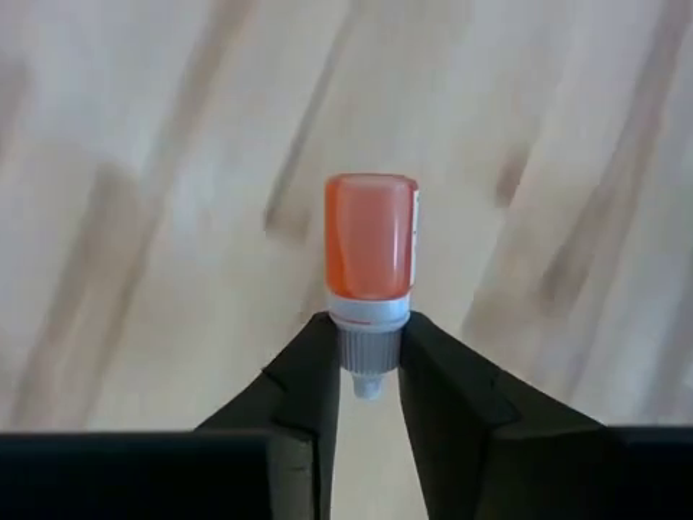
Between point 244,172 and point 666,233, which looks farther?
point 666,233

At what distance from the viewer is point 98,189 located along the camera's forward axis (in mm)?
158

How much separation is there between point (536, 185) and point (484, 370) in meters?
0.136

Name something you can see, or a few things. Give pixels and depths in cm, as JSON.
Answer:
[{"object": "small orange bottle", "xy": [370, 236], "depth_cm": 9.4}]

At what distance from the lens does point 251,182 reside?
0.168 metres

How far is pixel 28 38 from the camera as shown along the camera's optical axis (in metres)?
0.151

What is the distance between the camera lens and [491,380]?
0.237ft

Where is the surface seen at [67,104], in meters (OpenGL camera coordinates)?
(-0.094, 0.052, -0.154)

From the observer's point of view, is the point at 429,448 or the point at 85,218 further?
the point at 85,218

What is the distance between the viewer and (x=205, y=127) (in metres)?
0.164

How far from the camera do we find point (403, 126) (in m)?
0.178

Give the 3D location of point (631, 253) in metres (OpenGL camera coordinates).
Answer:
(0.121, 0.003, -0.201)

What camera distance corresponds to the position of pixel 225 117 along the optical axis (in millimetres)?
165

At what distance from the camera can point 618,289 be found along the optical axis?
0.660 feet

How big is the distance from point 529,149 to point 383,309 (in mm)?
125

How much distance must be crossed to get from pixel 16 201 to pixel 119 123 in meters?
0.043

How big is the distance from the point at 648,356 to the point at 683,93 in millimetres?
113

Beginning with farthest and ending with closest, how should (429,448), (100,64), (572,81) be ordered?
(572,81), (100,64), (429,448)
